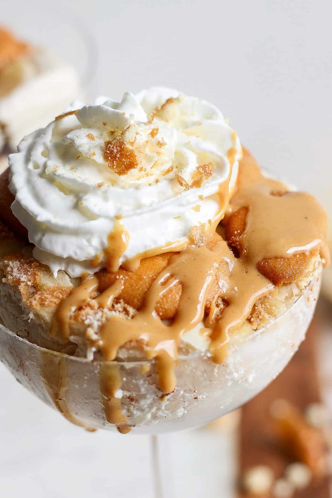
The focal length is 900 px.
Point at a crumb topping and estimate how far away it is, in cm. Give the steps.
Position in the image: (119, 156)
Endpoints: (107, 140), (130, 170)
Span in pixels = √((130 - 107)² + (170 - 140)²) = 38 px
Actual span ≈ 1.0 cm
Distance from the camera = focal length · actual span / span in pixels = 900 · 1.0 / 38 = 23.7 cm
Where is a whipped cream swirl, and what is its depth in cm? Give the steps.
Position in the image: (121, 175)
Endpoints: (15, 215), (234, 133)
Span in pixels = √((234 - 15)² + (215 - 133)²) = 234 px
Actual span ≈ 6.7 cm
Distance from the camera = focal length · actual span / span in pixels = 900 · 6.7 / 234 = 25.8 cm
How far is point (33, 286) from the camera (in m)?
0.247
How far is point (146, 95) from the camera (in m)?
0.284
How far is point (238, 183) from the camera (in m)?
0.274
